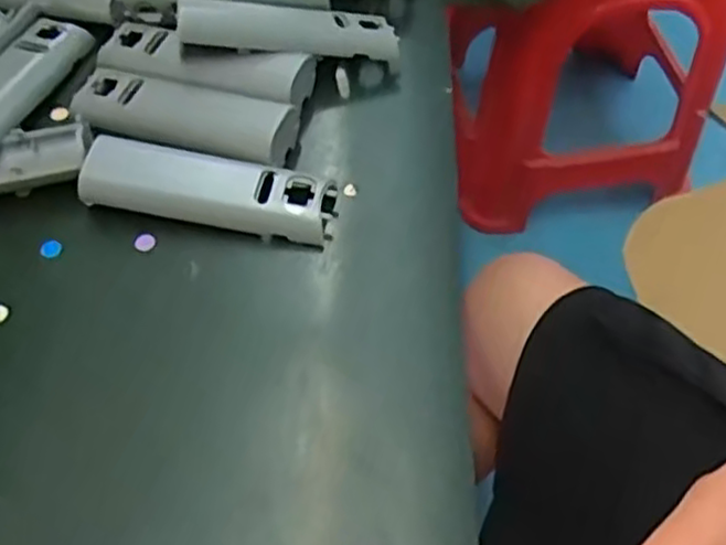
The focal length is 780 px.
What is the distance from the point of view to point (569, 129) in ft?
5.619

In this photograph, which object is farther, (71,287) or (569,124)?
(569,124)

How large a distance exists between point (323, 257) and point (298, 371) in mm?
49

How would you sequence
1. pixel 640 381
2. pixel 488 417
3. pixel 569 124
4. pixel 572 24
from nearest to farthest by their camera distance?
pixel 640 381 → pixel 488 417 → pixel 572 24 → pixel 569 124

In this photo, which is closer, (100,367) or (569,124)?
(100,367)

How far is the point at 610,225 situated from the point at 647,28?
1.201 ft

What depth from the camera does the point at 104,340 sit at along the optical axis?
306 mm

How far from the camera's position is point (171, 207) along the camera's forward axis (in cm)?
32.5

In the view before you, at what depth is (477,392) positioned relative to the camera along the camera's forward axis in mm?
688

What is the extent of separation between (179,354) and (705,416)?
33.0 centimetres

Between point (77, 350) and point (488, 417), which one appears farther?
point (488, 417)

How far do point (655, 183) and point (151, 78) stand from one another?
1.069 metres

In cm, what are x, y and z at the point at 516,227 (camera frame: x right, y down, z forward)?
(26.6, -7.7, 134.4)

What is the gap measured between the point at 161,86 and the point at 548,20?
0.839 meters

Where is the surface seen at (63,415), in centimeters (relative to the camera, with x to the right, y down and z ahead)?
(-11.1, 5.3, 28.8)

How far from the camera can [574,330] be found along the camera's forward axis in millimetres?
555

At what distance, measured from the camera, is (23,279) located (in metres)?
0.317

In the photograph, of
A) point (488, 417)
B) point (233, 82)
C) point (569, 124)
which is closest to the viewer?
point (233, 82)

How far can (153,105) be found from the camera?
14.10 inches

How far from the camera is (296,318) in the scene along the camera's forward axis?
1.047 feet

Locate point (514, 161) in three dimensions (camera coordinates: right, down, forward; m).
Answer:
(0.246, -0.180, 1.263)

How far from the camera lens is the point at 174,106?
0.358 meters

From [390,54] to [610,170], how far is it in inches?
37.47
